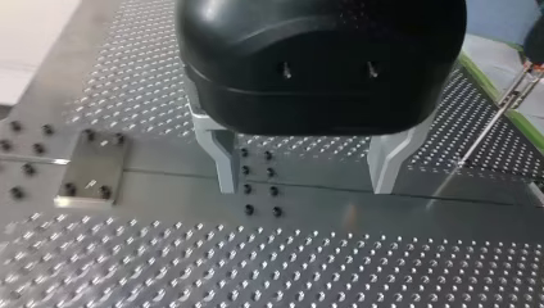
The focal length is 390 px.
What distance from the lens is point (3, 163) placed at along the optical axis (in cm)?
37.0

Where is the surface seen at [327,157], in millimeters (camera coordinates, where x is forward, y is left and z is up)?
(511, -67, 12)

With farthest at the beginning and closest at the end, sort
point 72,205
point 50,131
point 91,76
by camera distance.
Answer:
1. point 91,76
2. point 50,131
3. point 72,205

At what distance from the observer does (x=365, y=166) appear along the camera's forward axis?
0.52 meters

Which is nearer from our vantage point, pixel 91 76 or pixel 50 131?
pixel 50 131

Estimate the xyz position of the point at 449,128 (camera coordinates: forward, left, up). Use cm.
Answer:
(65.5, -29.0, 6.2)

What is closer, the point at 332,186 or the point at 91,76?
the point at 332,186

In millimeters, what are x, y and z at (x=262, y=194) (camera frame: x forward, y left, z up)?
(429, 15, -31)

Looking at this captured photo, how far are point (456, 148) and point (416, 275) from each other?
0.29 meters

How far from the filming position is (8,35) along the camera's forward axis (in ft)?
1.72

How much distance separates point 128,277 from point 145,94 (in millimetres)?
268

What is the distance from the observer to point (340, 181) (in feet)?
1.58

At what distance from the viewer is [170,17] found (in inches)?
27.15

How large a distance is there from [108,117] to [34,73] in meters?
0.12

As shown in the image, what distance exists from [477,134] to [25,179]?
0.66 meters

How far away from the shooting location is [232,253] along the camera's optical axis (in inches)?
14.28

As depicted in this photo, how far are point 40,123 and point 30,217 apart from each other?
130mm

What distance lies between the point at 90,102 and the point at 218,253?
255 millimetres

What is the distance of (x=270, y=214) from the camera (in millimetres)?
409

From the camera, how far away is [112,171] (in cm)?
39.0

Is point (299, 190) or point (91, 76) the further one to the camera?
point (91, 76)

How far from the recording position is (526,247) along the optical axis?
47.9 cm

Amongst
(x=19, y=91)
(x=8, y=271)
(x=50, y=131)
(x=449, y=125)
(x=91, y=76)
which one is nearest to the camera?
(x=8, y=271)
